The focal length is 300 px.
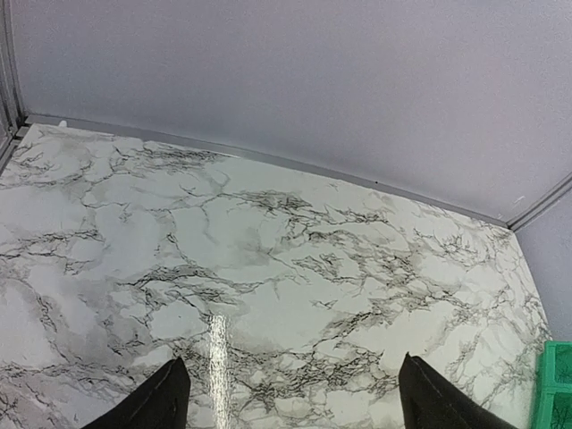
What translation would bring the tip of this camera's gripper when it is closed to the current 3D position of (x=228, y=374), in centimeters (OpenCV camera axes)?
(-6.3, 9.6, 17.2)

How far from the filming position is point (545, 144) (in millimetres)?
473

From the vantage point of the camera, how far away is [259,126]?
0.43 m

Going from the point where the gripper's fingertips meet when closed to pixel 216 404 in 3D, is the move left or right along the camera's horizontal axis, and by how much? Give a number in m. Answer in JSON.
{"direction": "left", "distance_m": 0.071}

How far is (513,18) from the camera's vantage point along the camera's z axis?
271 millimetres

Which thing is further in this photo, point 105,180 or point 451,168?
point 451,168

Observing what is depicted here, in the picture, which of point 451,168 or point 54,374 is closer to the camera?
point 54,374

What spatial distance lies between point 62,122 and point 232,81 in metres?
0.27

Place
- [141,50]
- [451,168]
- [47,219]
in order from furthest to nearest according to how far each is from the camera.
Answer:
1. [451,168]
2. [141,50]
3. [47,219]

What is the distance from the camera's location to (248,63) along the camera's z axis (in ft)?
1.12

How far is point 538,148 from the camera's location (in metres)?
0.49

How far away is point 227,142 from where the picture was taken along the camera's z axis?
1.467 feet

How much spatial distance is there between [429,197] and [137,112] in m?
0.58

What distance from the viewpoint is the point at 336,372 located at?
307mm

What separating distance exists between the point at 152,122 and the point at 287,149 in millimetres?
214

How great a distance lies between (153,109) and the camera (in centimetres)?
38.1

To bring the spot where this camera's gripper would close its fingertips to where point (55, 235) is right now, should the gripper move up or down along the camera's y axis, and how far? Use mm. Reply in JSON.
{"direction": "up", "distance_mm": 37}

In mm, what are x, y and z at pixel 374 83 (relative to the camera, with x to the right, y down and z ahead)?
(115, -189, 376)

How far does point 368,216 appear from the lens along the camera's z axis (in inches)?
18.52

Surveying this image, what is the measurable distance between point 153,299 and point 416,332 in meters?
0.34

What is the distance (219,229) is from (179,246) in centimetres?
5.4

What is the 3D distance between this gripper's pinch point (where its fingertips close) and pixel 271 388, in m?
0.21

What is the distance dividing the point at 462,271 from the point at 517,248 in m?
0.35

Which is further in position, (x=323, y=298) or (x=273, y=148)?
(x=273, y=148)

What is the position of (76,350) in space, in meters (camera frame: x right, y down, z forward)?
(-0.200, 0.121, 0.214)

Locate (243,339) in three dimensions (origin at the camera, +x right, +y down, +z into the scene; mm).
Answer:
(-49, 121, 291)

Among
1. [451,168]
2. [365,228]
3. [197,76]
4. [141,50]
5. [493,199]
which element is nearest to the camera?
[141,50]
